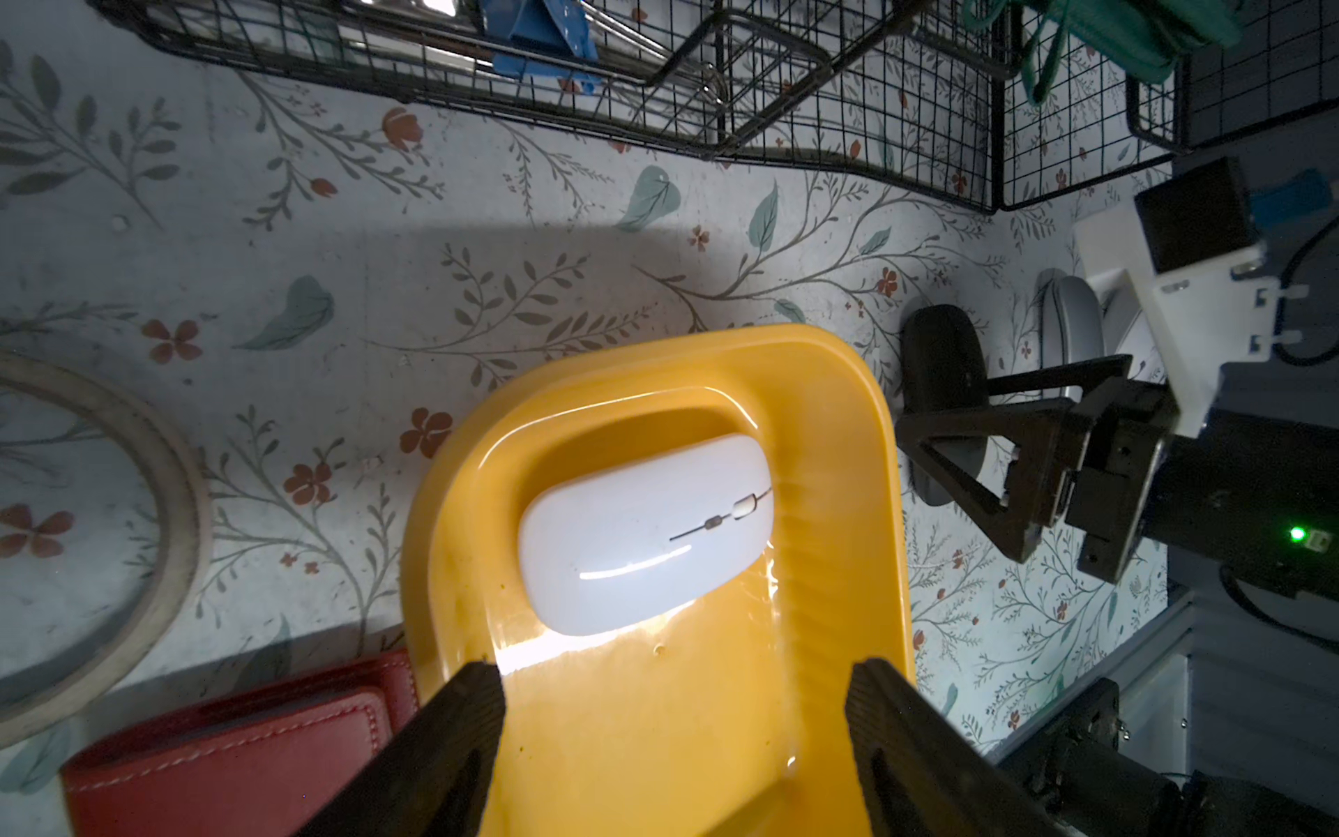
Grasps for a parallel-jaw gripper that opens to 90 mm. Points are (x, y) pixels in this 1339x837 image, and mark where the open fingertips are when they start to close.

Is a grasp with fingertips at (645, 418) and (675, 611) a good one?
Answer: Yes

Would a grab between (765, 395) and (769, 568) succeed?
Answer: No

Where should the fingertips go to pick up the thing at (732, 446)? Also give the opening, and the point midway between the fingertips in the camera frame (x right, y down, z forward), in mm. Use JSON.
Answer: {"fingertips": [[633, 418], [672, 615]], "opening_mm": 81, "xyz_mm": [-6, 40, 193]}

